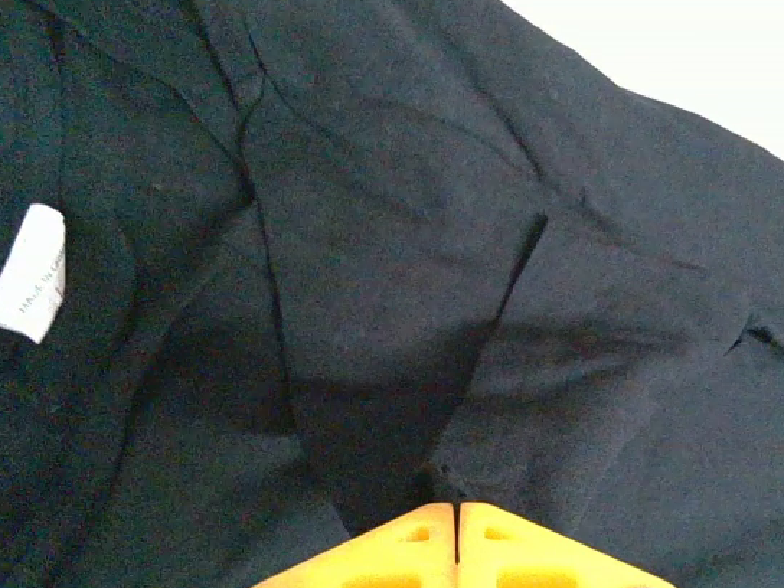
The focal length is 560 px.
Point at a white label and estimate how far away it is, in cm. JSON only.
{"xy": [26, 299], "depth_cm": 14.4}
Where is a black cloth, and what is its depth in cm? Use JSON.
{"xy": [394, 263], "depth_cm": 20.3}
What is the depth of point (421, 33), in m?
0.216
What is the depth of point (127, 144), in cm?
17.5
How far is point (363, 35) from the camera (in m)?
0.206
